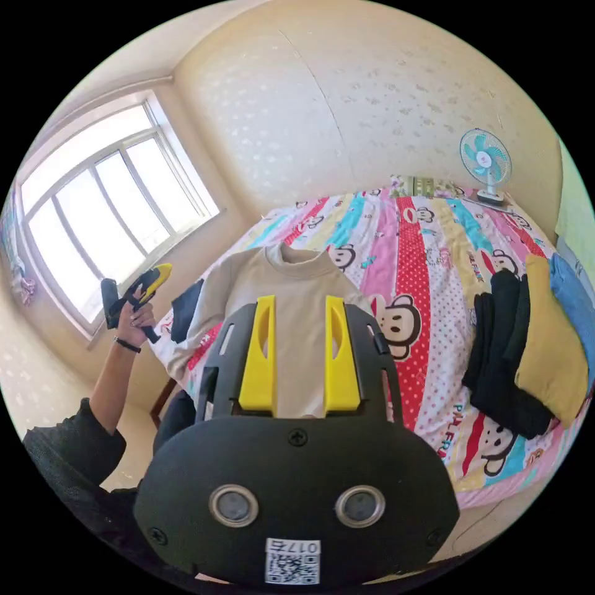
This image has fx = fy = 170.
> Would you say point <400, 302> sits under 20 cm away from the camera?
No
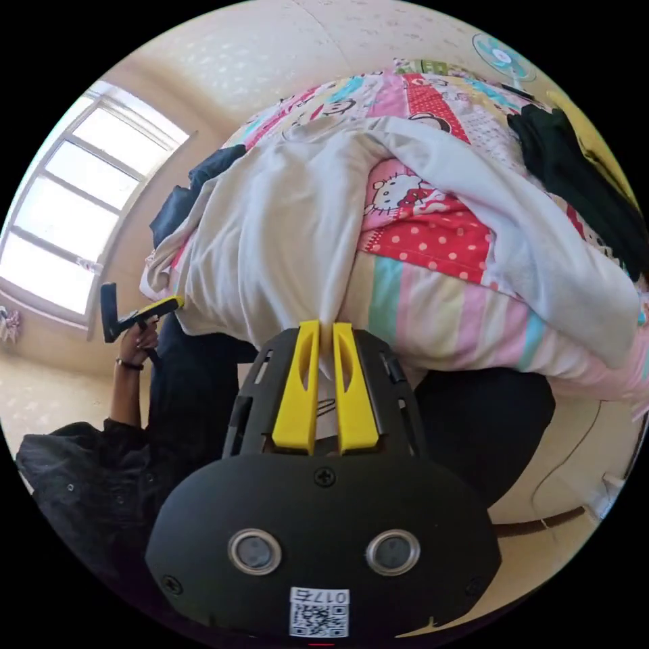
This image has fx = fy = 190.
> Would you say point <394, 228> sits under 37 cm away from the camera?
Yes
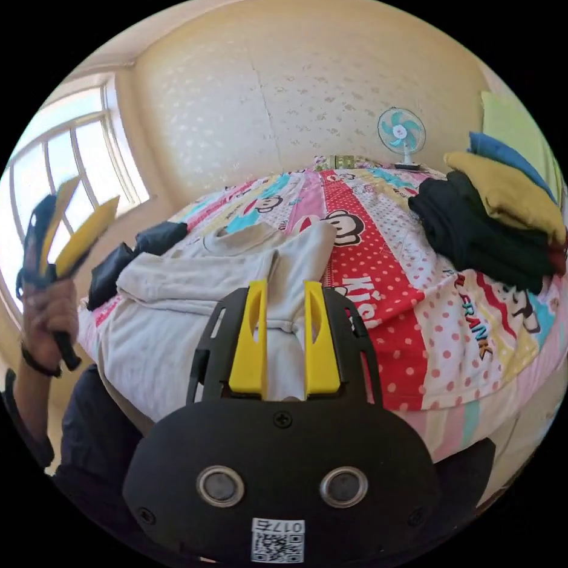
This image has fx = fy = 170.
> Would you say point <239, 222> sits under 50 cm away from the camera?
No
